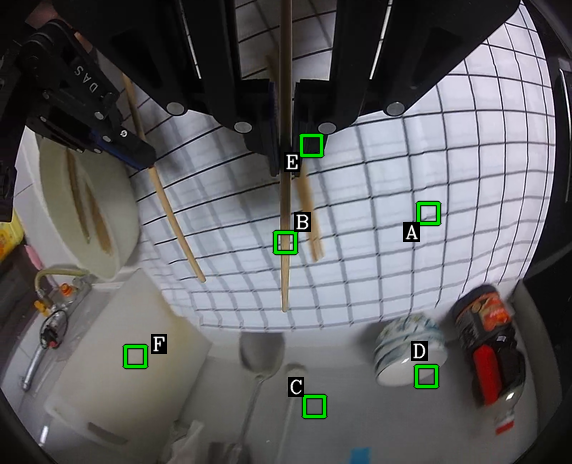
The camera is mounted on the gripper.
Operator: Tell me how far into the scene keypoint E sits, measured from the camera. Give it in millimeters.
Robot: About 92 millimetres.
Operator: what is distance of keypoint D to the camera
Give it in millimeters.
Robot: 261 millimetres, roughly.
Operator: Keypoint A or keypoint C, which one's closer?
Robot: Keypoint A is in front.
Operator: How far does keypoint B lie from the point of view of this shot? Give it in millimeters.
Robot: 161 millimetres, roughly.
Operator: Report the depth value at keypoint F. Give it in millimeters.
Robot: 296 millimetres, roughly.
